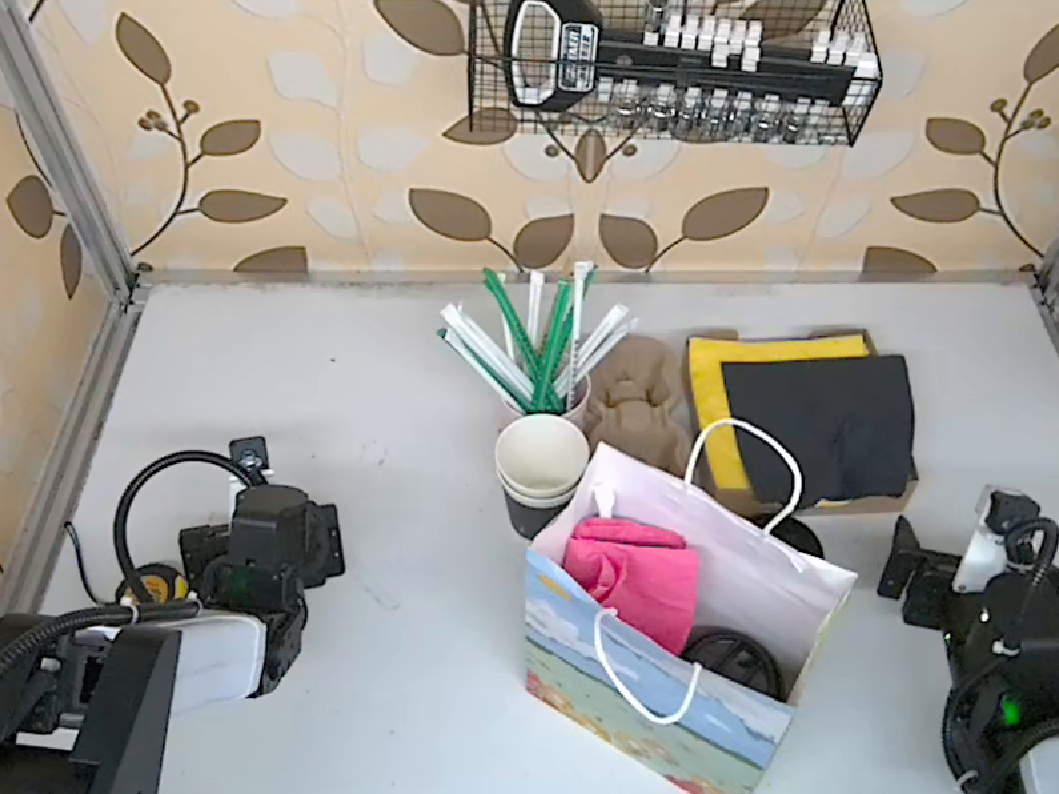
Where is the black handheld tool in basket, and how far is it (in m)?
(558, 55), 0.860 m
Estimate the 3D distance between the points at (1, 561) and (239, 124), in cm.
53.2
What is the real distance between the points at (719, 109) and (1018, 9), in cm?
35.6
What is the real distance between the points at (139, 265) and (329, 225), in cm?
26.9
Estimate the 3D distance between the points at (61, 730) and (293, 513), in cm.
26.8
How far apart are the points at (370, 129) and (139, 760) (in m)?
0.78
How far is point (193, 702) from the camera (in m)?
0.59
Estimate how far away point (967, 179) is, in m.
1.13
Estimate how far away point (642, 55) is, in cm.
84.5
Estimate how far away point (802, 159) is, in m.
1.13
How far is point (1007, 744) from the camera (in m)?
0.67
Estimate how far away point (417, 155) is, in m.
1.12
